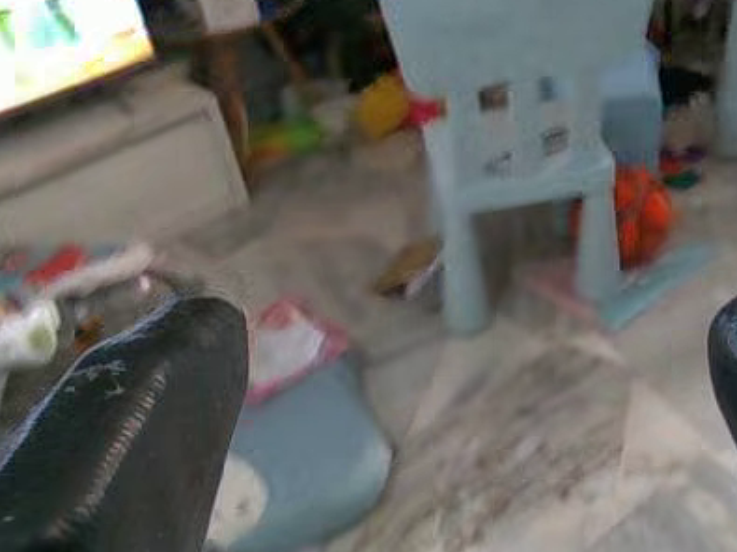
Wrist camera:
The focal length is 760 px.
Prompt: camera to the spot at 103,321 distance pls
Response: 156.0 cm

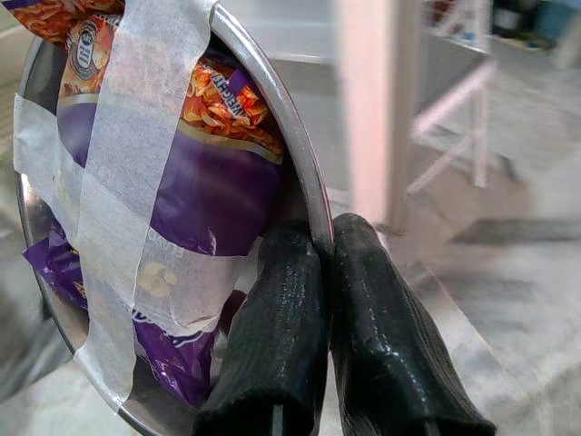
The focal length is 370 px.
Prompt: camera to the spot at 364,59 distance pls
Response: 38.0 cm

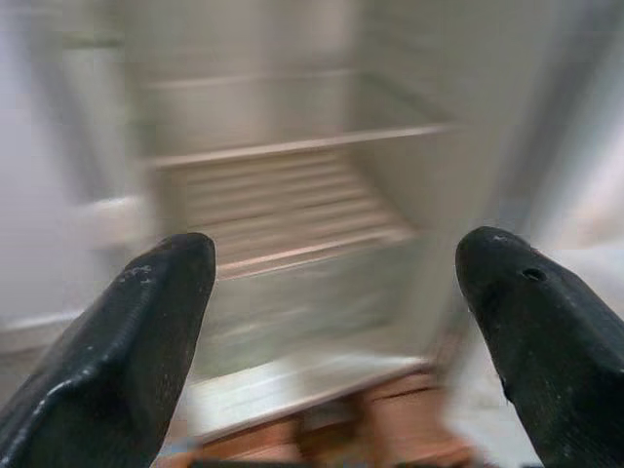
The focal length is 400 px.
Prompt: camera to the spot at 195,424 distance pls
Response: 60.7 cm

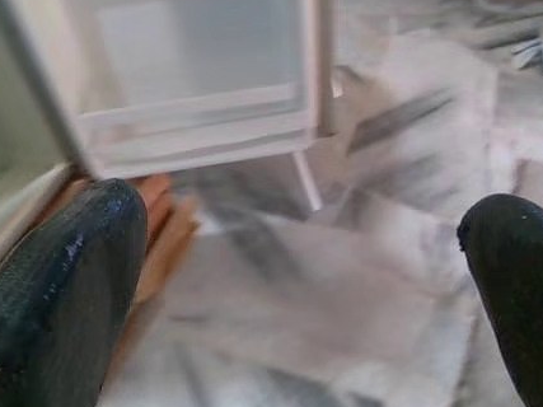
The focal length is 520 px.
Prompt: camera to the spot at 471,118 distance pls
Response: 125.9 cm

